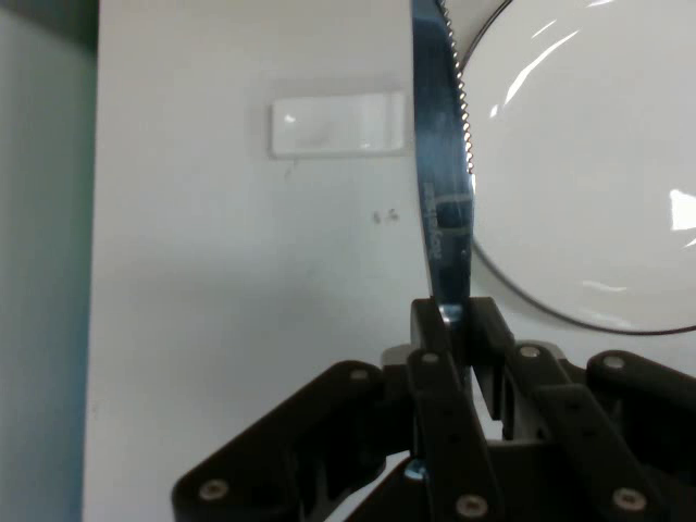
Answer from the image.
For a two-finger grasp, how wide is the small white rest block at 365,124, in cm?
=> The small white rest block at 365,124 has a width of 3.2 cm.
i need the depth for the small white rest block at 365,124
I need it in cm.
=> The range from the camera to the small white rest block at 365,124 is 34.9 cm.
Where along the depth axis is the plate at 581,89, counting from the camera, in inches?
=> From where the picture was taken, the plate at 581,89 is about 13.3 in away.
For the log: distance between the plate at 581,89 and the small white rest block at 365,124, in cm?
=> The vector from the plate at 581,89 to the small white rest block at 365,124 has a length of 11.1 cm.
